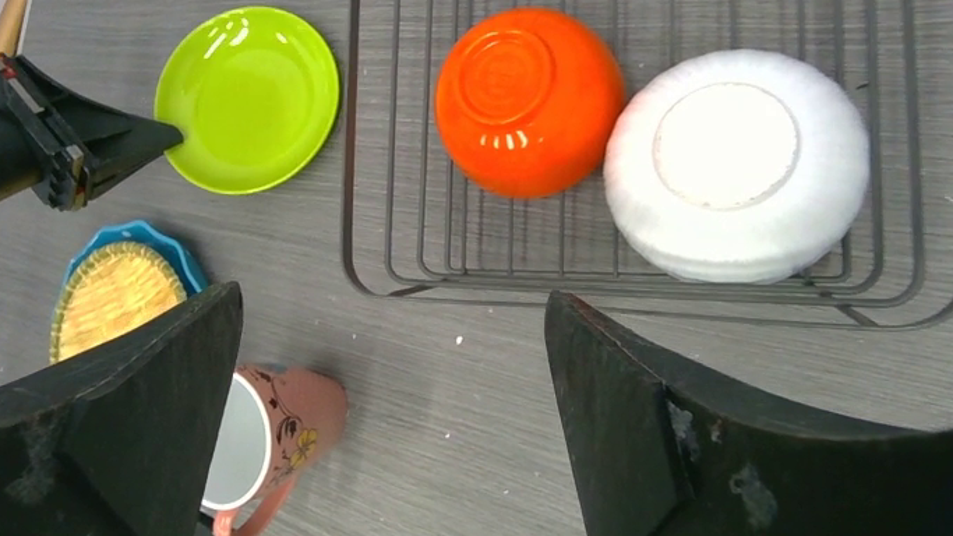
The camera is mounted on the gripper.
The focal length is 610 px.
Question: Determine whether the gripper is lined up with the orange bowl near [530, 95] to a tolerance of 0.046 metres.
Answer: no

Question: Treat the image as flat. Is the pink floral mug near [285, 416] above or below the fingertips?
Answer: below

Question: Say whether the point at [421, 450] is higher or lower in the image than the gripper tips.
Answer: lower

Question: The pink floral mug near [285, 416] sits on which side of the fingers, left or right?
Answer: left

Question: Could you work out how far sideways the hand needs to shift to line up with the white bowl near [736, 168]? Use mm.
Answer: right 142

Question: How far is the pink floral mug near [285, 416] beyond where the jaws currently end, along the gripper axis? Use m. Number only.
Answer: 0.058

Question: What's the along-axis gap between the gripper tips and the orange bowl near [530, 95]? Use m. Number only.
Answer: 0.166

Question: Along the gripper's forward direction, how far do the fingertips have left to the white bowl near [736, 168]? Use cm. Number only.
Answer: 9.8

